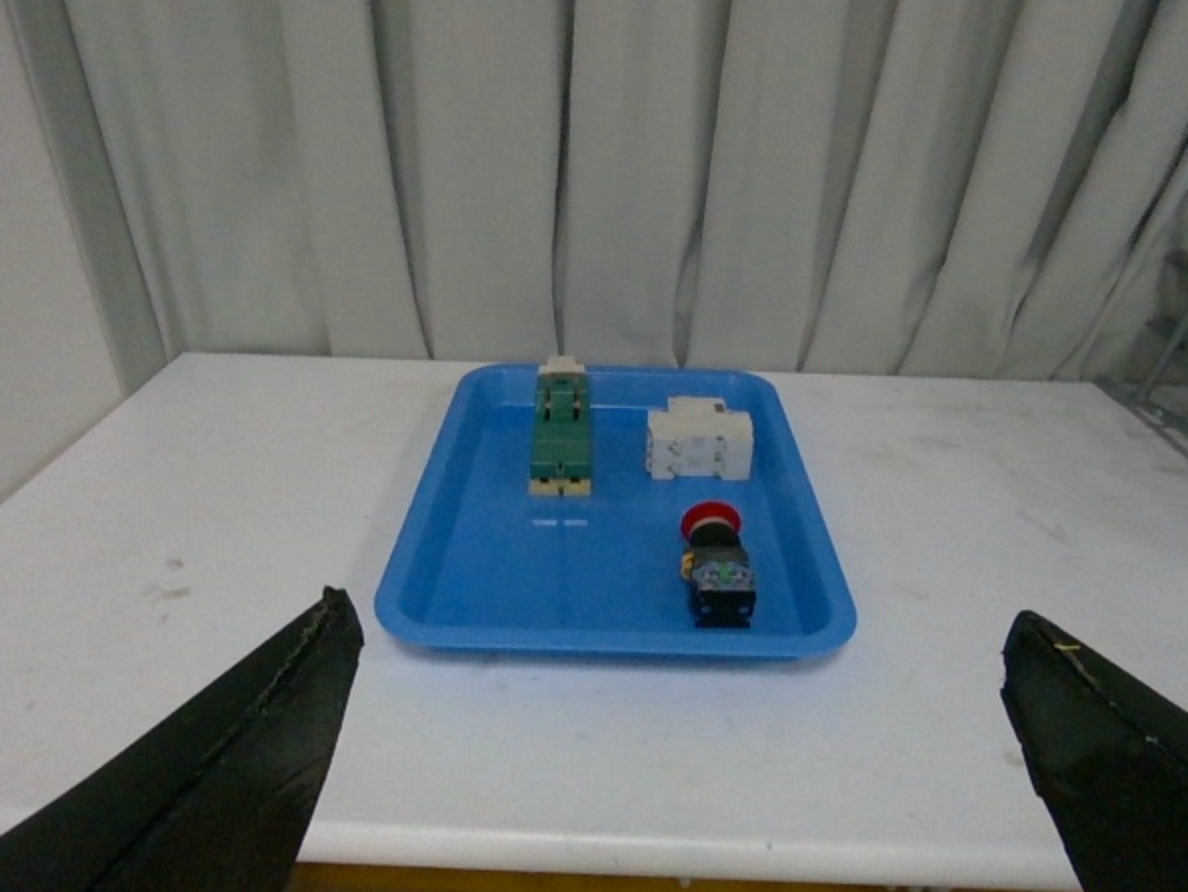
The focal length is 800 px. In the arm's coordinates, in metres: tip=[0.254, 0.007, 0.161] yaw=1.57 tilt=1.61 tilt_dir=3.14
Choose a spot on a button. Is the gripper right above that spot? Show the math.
Button: at (719, 571)
Spot straight below the gripper: below the picture
Error right in the picture: about 0.067 m
Error up in the picture: about 0.289 m
Picture right, in the arm's axes = (cos(yaw), sin(yaw)) = (cos(1.57), sin(1.57)) = (0.001, 1.000)
Picture up, in the arm's axes = (-sin(yaw), cos(yaw)) = (-1.000, 0.001)
Move = error right * picture right + error up * picture up = 0.067 * (0.001, 1.000) + 0.289 * (-1.000, 0.001) = (-0.289, 0.067) m
Goal = tip + move = (0.254, 0.007) + (-0.289, 0.067) = (-0.035, 0.074) m
Length of the move = sqrt((-0.289)^2 + 0.067^2) = 0.297 m
Lined up (within 0.02 m)? 0.297 >= 0.02, so no
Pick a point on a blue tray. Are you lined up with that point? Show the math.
Blue tray: at (481, 547)
Spot straight below the gripper: below the picture
Error right in the picture: about -0.078 m
Error up in the picture: about 0.349 m
Picture right, in the arm's axes = (cos(yaw), sin(yaw)) = (cos(1.57), sin(1.57)) = (0.001, 1.000)
Picture up, in the arm's axes = (-sin(yaw), cos(yaw)) = (-1.000, 0.001)
Move = error right * picture right + error up * picture up = -0.078 * (0.001, 1.000) + 0.349 * (-1.000, 0.001) = (-0.349, -0.078) m
Goal = tip + move = (0.254, 0.007) + (-0.349, -0.078) = (-0.095, -0.071) m
Length of the move = sqrt((-0.349)^2 + (-0.078)^2) = 0.358 m
Lined up (within 0.02 m)? 0.358 >= 0.02, so no
